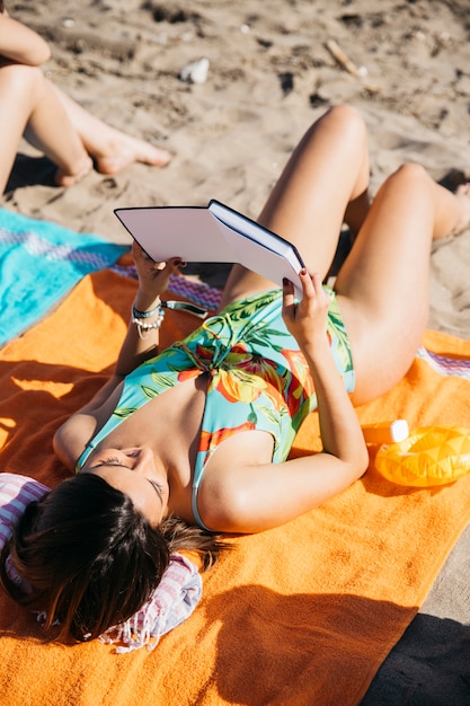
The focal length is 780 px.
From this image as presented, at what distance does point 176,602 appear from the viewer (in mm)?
2395

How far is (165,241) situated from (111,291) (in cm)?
131

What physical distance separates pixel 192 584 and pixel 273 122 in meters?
3.50

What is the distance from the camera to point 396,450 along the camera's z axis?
2855 mm

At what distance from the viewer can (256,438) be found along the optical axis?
8.49ft

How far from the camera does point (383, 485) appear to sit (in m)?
2.86

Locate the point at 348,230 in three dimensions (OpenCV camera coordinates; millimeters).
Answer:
(603, -648, 4121)

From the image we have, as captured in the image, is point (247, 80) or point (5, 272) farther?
point (247, 80)

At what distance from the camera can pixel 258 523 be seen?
2.51 m

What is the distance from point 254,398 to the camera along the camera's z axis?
104 inches

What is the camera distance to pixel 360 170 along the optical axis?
11.4ft

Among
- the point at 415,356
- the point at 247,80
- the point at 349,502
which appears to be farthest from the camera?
the point at 247,80

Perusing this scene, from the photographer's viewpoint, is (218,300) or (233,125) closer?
(218,300)

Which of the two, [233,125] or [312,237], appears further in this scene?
[233,125]

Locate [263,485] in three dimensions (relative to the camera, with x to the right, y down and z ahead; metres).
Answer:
(0.09, 0.42, 2.45)

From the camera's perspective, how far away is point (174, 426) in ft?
8.43

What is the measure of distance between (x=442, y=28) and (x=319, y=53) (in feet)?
3.39

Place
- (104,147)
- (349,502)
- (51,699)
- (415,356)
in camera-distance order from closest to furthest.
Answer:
1. (51,699)
2. (349,502)
3. (415,356)
4. (104,147)

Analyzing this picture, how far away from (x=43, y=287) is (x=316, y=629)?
7.44 ft

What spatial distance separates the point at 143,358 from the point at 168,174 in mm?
2000

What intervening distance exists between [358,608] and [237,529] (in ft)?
1.48

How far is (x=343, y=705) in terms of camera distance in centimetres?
215

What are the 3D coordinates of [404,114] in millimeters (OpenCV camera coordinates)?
(1115, -1572, 5129)
